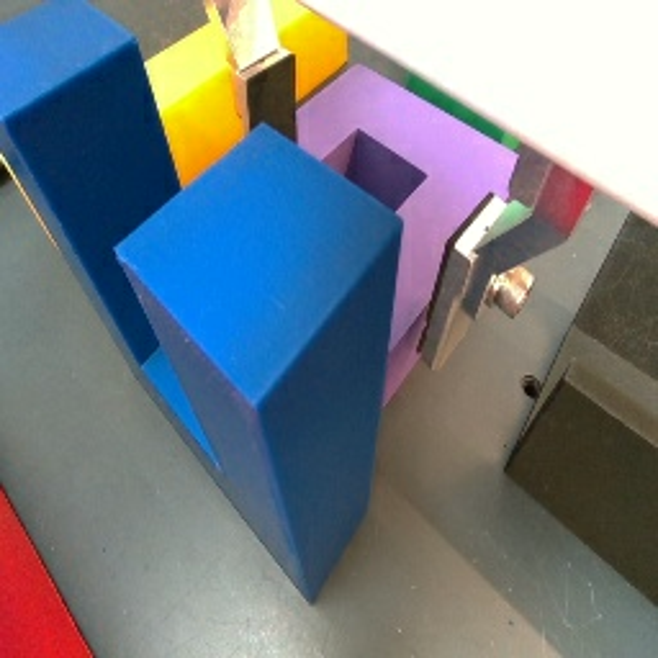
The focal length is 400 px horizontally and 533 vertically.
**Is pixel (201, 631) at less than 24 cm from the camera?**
yes

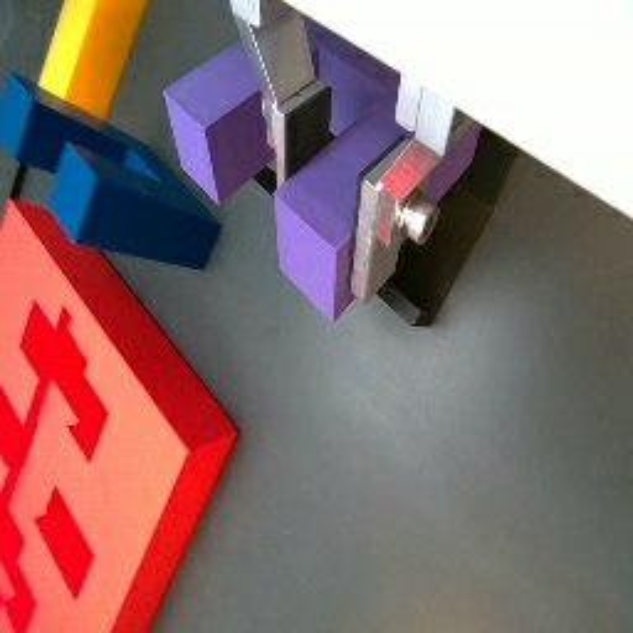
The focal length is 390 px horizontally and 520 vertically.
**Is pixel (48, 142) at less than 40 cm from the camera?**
yes

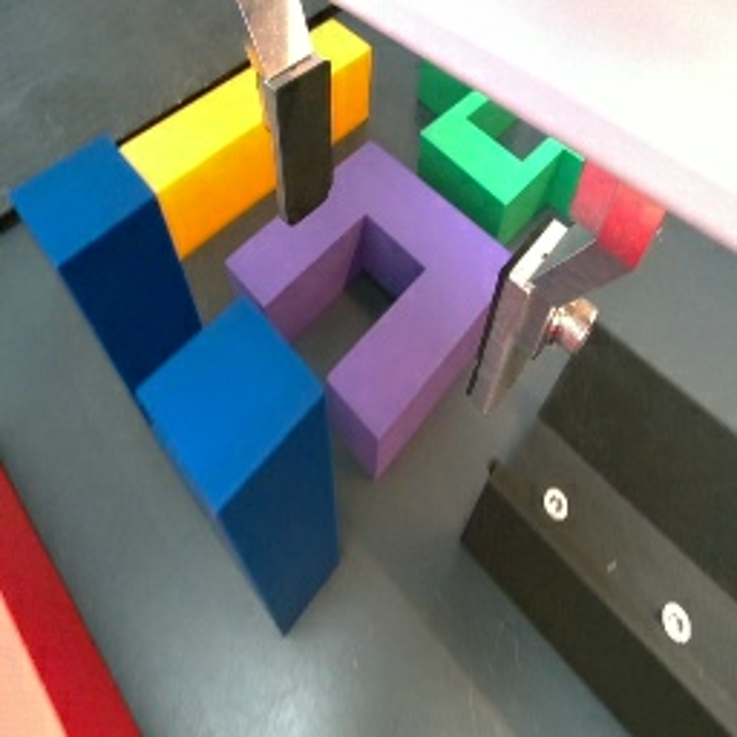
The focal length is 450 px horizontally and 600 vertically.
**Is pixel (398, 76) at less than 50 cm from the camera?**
yes

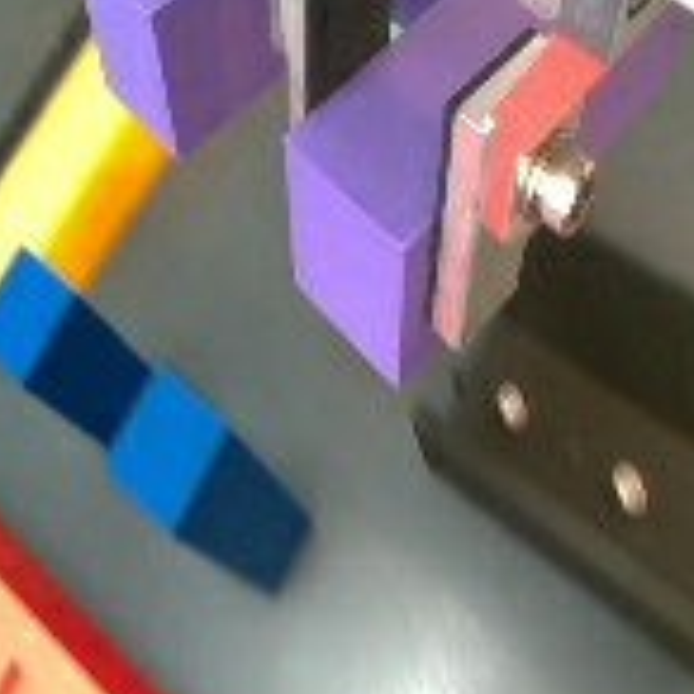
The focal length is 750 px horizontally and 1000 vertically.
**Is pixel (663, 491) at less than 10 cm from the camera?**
no

